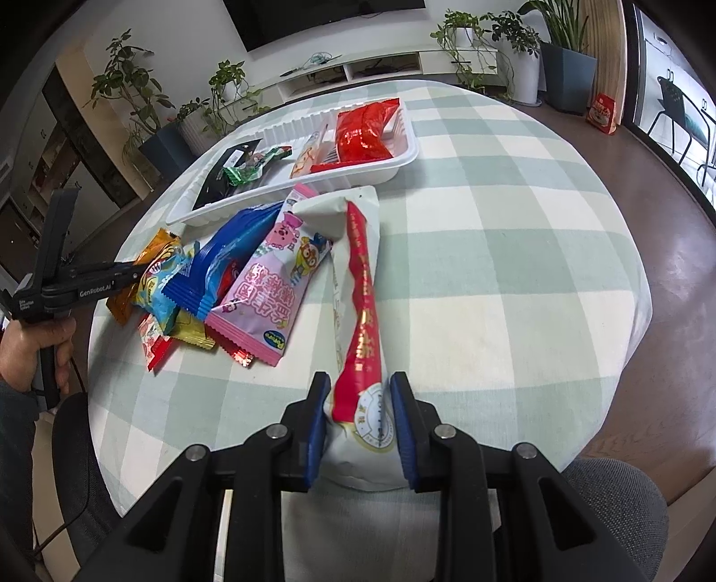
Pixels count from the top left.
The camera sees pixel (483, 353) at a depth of 12.8 centimeters.
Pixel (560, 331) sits 12.1 centimeters from the camera.
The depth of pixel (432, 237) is 17.5 centimeters.
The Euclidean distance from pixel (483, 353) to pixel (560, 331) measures 4.9 centimeters.
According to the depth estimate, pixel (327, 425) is 9.3 centimeters from the camera.
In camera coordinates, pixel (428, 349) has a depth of 13.6 centimeters.
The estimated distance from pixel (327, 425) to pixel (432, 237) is 13.6 centimeters.
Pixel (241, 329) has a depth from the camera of 14.5 centimeters.
